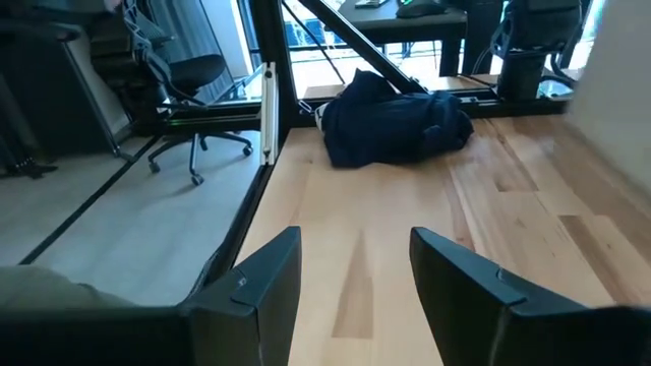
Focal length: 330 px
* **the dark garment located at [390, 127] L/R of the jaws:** right
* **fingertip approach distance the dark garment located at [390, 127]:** 328mm
